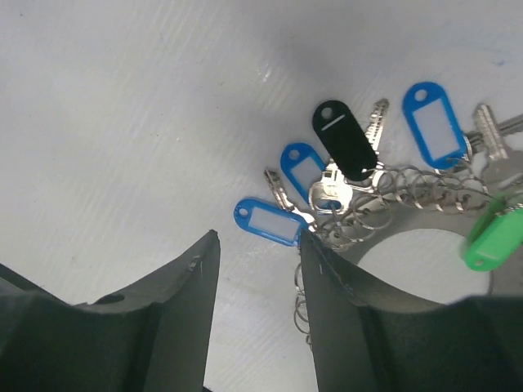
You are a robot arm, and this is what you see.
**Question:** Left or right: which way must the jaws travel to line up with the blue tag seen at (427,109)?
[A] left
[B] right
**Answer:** [B]

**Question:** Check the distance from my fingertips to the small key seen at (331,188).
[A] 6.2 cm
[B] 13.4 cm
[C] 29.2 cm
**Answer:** [A]

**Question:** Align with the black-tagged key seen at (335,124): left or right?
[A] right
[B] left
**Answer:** [A]

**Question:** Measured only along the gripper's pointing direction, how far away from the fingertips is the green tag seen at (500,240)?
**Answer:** 1.4 cm

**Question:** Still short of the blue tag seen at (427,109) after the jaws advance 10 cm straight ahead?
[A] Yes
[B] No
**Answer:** [B]

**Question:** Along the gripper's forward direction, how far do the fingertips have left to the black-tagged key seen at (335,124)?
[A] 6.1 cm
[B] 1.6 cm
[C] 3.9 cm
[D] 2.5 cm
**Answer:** [A]

